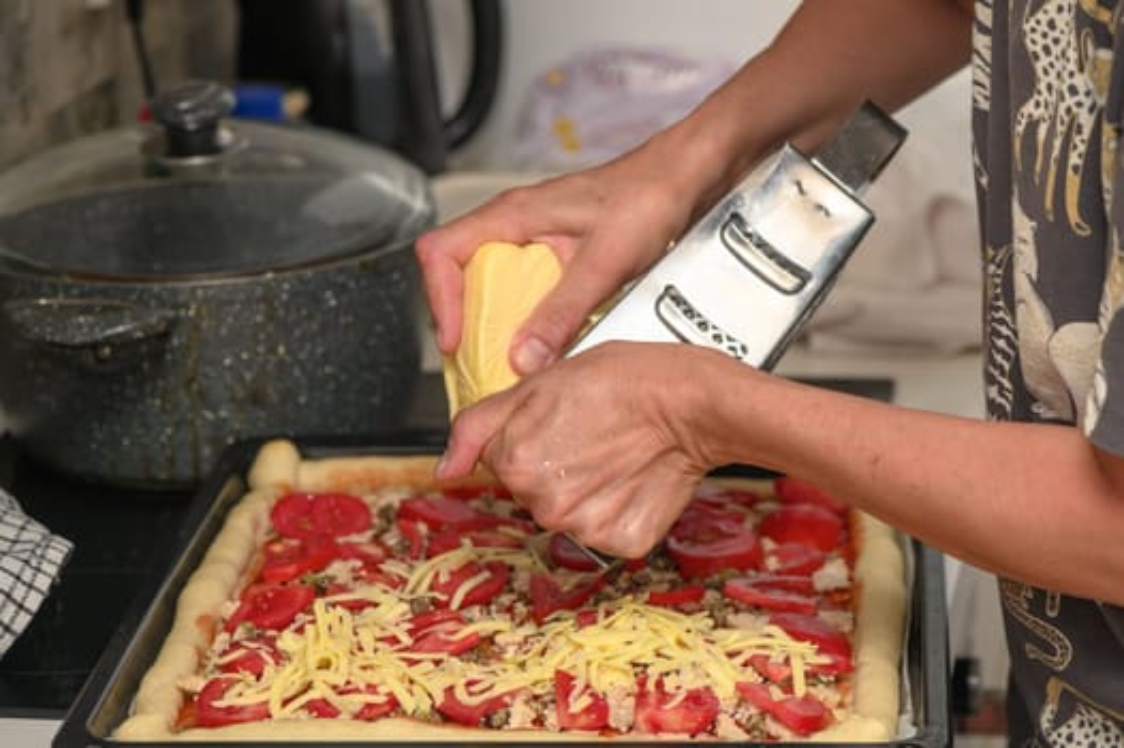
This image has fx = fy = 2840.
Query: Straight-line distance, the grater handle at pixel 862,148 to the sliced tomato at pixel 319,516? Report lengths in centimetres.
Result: 36.1
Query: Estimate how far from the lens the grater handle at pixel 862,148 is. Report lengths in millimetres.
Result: 1358
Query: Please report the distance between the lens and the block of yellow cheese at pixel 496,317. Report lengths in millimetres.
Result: 1401
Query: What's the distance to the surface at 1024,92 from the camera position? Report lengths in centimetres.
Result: 124.6
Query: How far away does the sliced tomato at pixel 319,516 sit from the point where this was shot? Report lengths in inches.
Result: 59.4
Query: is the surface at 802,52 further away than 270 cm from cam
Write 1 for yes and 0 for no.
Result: 0
